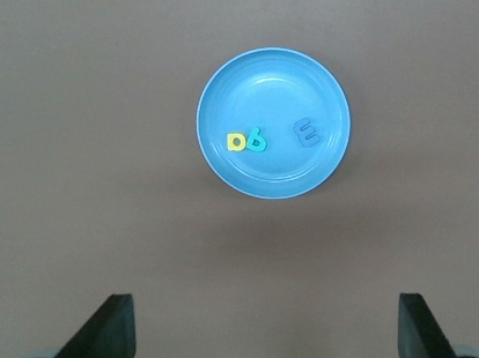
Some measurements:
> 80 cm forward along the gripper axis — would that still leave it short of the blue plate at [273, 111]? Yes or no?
no
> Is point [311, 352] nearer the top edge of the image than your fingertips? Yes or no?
no
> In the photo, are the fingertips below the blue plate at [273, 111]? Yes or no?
yes
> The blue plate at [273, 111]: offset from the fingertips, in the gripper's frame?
left 2.0 cm, then up 5.5 cm, then forward 43.5 cm
